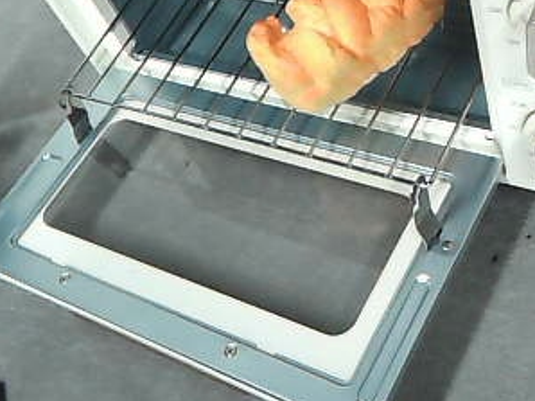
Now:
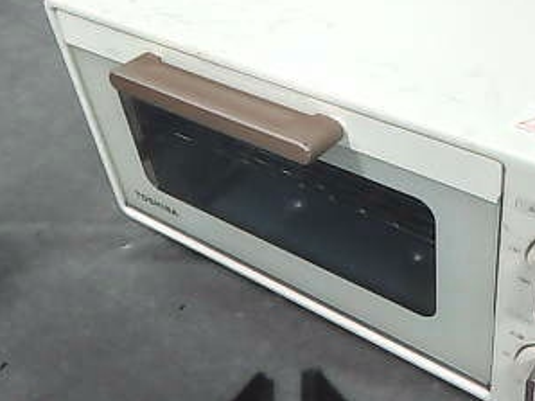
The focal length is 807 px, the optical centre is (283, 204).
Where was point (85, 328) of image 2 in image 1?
[97, 207]
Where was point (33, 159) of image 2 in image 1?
[9, 54]
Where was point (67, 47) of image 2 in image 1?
out of view
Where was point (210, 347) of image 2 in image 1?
[223, 197]
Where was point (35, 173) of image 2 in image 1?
[14, 68]
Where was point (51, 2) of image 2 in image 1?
out of view
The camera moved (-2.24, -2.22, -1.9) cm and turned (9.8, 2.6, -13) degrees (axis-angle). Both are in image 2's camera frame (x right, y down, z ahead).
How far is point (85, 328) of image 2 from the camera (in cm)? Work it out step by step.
Same point in image 1: (97, 207)
Lens distortion: small
With the camera's turn undone = (97, 207) rotated by (-9.8, -2.6, 13) degrees = (44, 299)
Disparity in x = 44 − 85 = -41 px
Pixels from centre = 44 − 283 = -239 px
Depth = (focal length × move right − pixels from centre × move ahead) ÷ disparity = (807 × (-2.24) − (-239) × (-1.9)) ÷ (-41) = (-1807.68 − 454.1) ÷ (-41) = -2261.78 ÷ (-41) = 55.2 cm
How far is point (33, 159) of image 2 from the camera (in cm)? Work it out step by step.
Same point in image 1: (9, 54)
Lens distortion: small
With the camera's turn undone = (9, 54) rotated by (-9.8, -2.6, 13) degrees = (0, 130)
Disparity in x = 0 − 33 = -33 px
Pixels from centre = 0 − 283 = -283 px
Depth = (focal length × move right − pixels from centre × move ahead) ÷ disparity = (807 × (-2.24) − (-283) × (-1.9)) ÷ (-33) = (-1807.68 − 537.7) ÷ (-33) = -2345.38 ÷ (-33) = 71.1 cm
